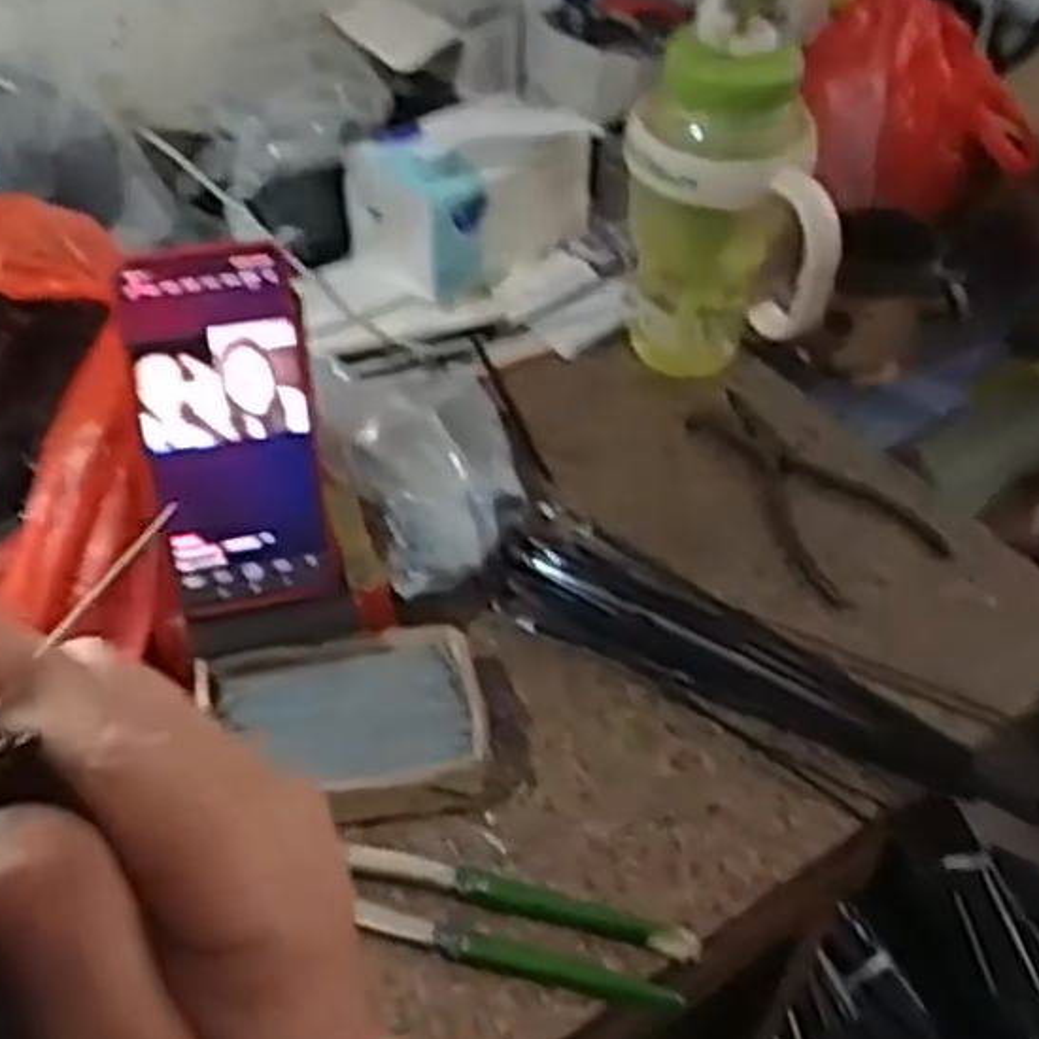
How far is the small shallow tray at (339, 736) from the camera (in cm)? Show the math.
Edges: (214, 710), (489, 712)
True span parallel to the image plane ≈ 13.2 cm
Apparent span = √((489 - 214)² + (712 - 710)²) = 275 px
Focal length ≈ 1220 px
Distance = focal length · true span / apparent span = 1220 · 13.2 / 275 = 58.6 cm
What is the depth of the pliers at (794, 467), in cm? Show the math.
Edges: (704, 401), (945, 562)
True span parallel to the image plane ≈ 17.6 cm
Apparent span = √((945 - 704)² + (562 - 401)²) = 290 px
Distance = focal length · true span / apparent span = 1220 · 17.6 / 290 = 74.0 cm
